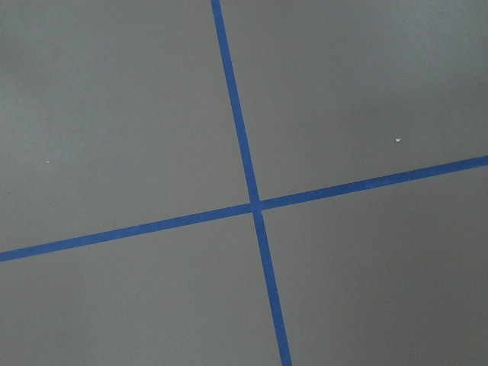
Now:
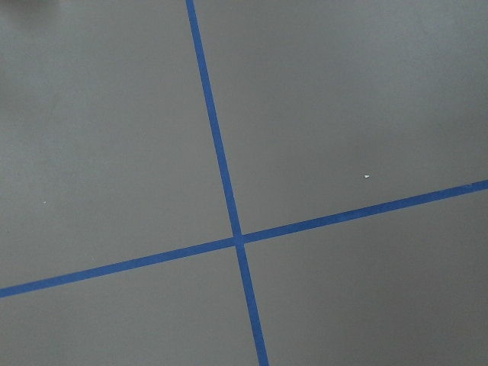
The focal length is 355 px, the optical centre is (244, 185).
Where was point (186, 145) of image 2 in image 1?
[200, 102]
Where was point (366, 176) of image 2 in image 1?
[397, 140]
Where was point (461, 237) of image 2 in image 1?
out of view
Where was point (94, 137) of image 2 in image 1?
[100, 93]
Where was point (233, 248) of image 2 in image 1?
[250, 214]
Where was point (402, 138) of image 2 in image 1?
[438, 99]
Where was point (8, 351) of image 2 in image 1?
[12, 317]
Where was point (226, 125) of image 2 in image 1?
[244, 81]
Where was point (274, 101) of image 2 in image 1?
[298, 56]
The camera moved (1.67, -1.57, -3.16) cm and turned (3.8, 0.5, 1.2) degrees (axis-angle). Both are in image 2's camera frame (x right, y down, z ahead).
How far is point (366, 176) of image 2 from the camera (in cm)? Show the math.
Match in image 1: (397, 140)
Lens distortion: small
Without the rotation = (397, 140) rotated by (-3.8, -0.5, -1.2) degrees = (392, 161)
Shift in x = 392 - 366 = 26 px
Pixels from centre = 392 - 244 = 148 px
Depth = (focal length * move right - pixels from centre * move ahead) / shift = (355 * 1.67 - 148 * (-3.16)) / 26 = (592.85 - (-467.68)) / 26 = 1060.53 / 26 = 40.8 cm
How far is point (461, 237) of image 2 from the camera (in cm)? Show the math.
Match in image 1: out of view, so can't triangulate
Estimated depth: about 38.9 cm
